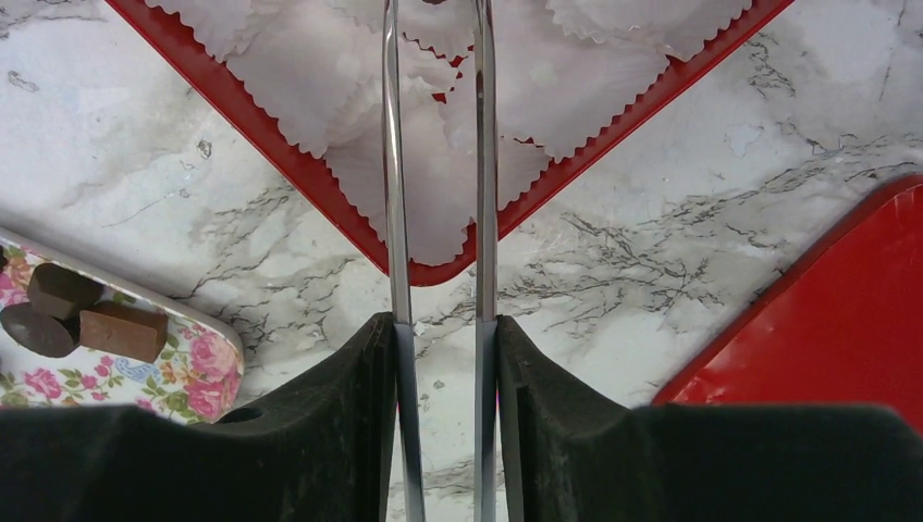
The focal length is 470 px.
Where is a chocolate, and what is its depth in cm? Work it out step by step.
Location: (123, 331)
Edge pixels: (116, 353), (127, 307)
Size in pixels = sqrt((127 - 116)^2 + (353 - 307)^2) = 47 px
Real size ≈ 2.3 cm
Distance = focal length * real size / size in pixels = 470 * 2.3 / 47 = 23.0 cm
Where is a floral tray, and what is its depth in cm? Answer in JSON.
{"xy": [184, 386], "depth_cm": 26.1}
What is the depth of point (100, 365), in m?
0.254
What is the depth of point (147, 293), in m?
0.232
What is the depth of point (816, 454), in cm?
3.2
